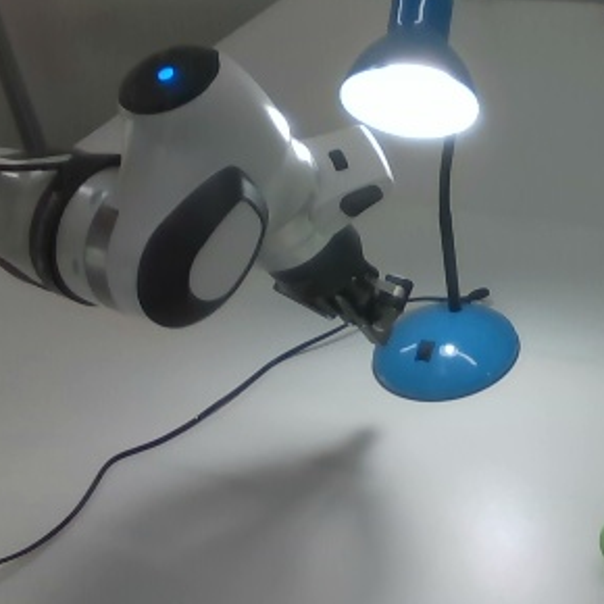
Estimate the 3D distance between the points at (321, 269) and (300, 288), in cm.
2.7
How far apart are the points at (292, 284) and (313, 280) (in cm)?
1.8
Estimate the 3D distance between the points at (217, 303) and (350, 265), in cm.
16.1
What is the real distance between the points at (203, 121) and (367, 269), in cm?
23.0
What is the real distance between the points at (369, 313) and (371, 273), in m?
0.065
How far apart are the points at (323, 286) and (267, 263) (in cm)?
5.7
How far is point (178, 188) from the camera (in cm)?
80.5
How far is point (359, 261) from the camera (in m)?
0.983
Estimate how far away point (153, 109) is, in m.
0.799
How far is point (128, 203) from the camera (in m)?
0.806
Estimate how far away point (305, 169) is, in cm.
89.9
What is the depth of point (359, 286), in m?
0.995
